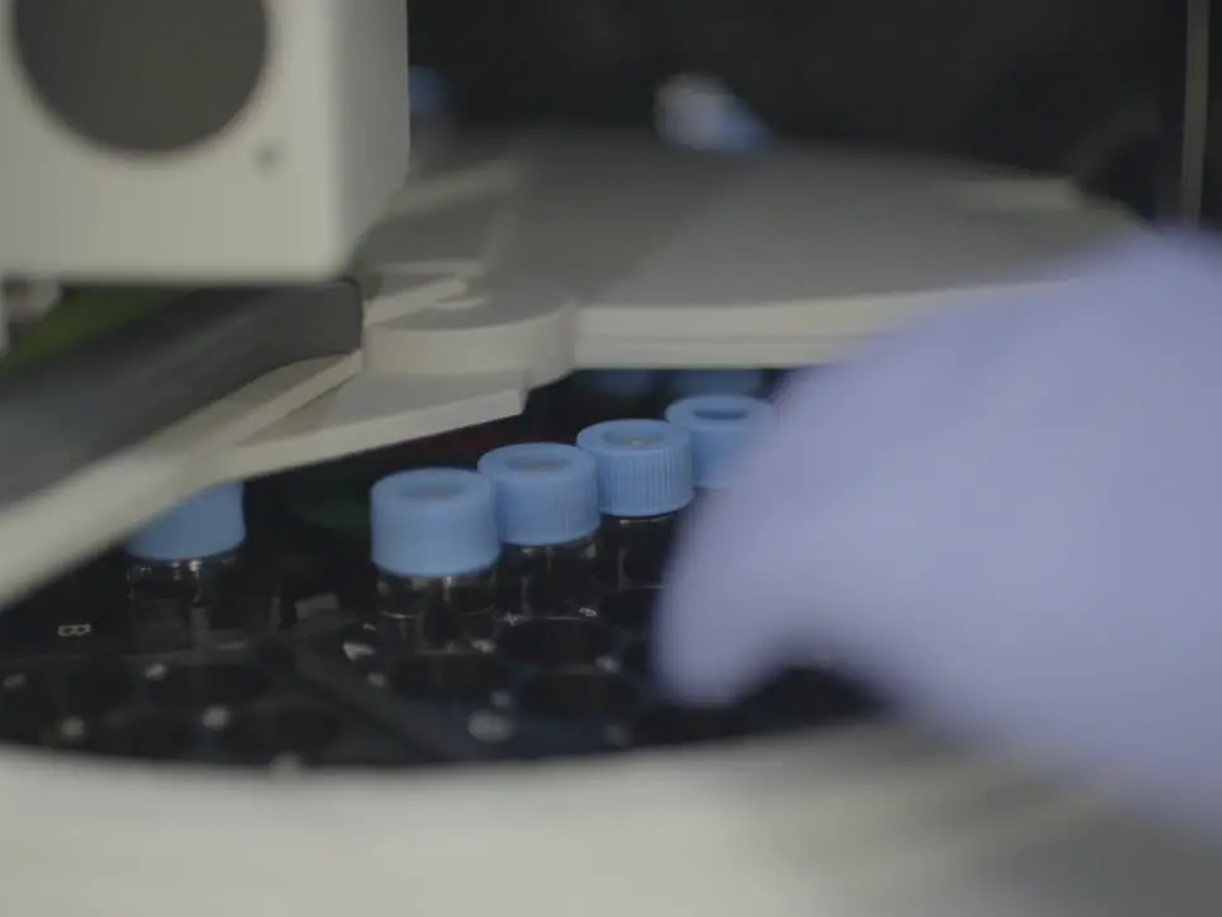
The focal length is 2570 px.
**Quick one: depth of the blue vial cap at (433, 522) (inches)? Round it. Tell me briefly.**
About 9 inches.

